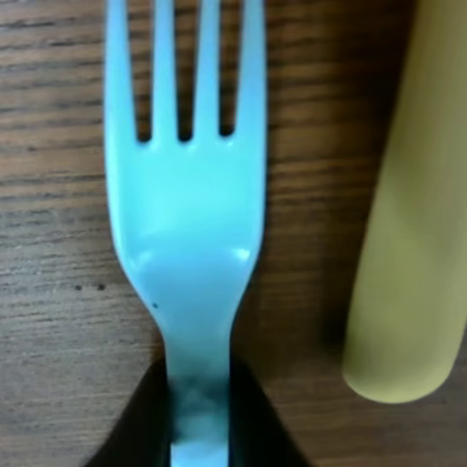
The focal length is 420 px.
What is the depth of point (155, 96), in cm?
6.3
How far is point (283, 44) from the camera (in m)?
0.06
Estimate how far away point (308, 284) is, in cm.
8.4
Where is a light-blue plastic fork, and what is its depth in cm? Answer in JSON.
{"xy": [186, 187], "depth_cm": 6.8}
